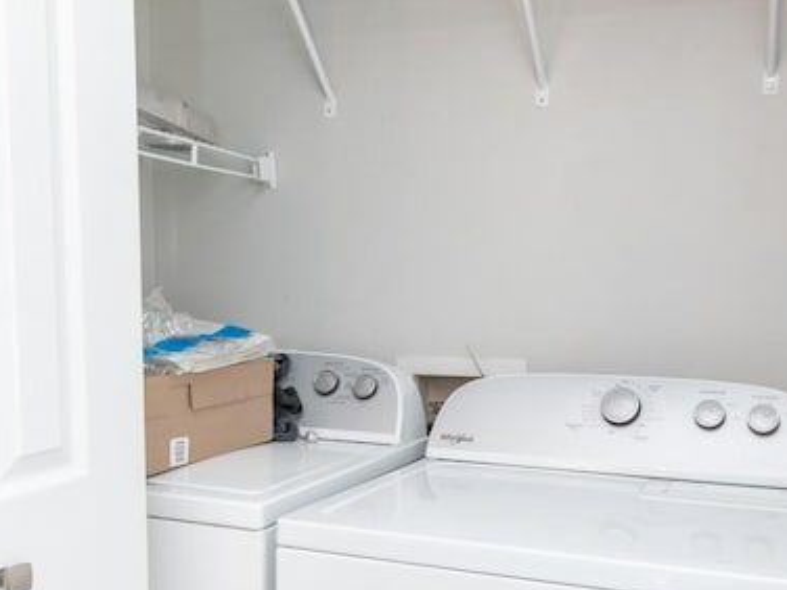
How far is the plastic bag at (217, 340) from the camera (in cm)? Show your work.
Edges: (144, 303), (276, 354)
Physical size ≈ 26.3 cm
Size in pixels = √((276 − 144)² + (354 − 303)²) = 142 px
Focal length ≈ 930 px
Distance = focal length × physical size / size in pixels = 930 × 26.3 / 142 = 172.2 cm
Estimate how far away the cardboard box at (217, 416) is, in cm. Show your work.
Edges: (144, 416), (273, 416)
Physical size ≈ 22.9 cm
Size in pixels = 273 − 144 = 129 px
Distance = focal length × physical size / size in pixels = 930 × 22.9 / 129 = 165.1 cm
